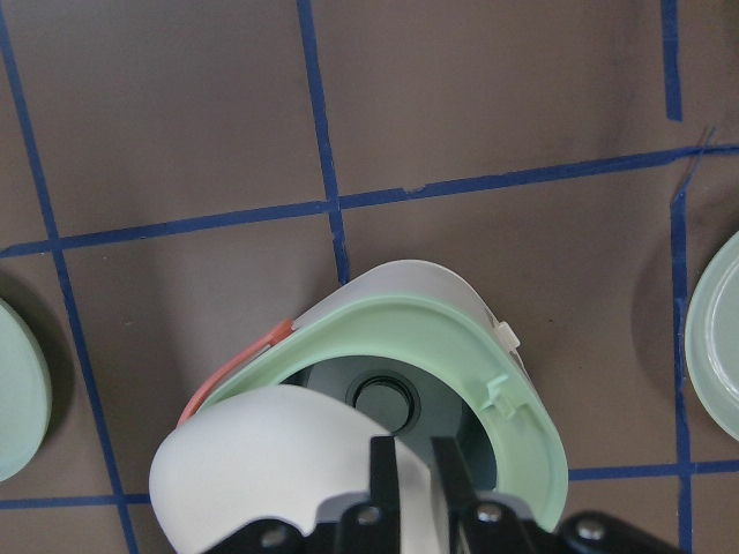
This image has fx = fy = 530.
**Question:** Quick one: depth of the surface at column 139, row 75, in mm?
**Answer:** Close to 404 millimetres.

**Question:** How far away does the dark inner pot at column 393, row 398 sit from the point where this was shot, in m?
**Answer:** About 0.387 metres.

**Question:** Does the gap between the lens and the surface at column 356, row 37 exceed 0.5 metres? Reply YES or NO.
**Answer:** NO.

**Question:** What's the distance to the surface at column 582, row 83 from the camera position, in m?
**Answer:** 0.362 metres from the camera.

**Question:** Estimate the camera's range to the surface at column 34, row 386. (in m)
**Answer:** 0.469 metres or so.

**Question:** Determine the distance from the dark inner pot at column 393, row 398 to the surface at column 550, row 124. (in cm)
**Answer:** 22.4 centimetres

